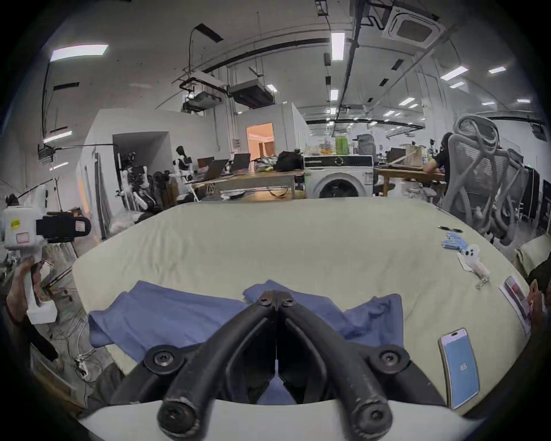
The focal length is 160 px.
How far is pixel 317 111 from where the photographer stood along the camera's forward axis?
672.2 centimetres

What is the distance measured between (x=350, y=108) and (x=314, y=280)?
895.9 cm

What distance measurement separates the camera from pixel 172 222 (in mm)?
832

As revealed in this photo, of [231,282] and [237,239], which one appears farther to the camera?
[237,239]

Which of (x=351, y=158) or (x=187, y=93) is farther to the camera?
(x=187, y=93)

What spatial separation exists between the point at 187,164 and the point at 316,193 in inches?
132.96

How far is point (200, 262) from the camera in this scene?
44.8cm

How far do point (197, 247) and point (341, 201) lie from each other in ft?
2.693

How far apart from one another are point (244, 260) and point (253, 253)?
4.3 cm

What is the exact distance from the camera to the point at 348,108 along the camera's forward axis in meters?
6.293

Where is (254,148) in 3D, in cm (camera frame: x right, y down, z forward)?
(-85.3, -302.3, 632.8)

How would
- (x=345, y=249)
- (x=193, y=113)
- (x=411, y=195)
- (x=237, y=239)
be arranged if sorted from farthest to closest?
(x=193, y=113)
(x=411, y=195)
(x=237, y=239)
(x=345, y=249)

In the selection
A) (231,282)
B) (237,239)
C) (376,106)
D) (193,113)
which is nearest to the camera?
(231,282)

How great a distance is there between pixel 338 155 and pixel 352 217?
76.6 centimetres

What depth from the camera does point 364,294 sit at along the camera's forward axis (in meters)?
0.278

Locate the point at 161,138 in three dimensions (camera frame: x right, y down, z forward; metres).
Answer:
(-3.587, -2.597, 3.913)

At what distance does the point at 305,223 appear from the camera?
2.170 feet

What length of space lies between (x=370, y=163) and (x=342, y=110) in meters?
7.669

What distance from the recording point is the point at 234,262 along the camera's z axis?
0.437 meters

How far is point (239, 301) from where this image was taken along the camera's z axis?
11.63 inches

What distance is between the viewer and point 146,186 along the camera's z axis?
2552 mm

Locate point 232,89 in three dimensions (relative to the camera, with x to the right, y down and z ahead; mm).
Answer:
(-1391, -4248, 4061)
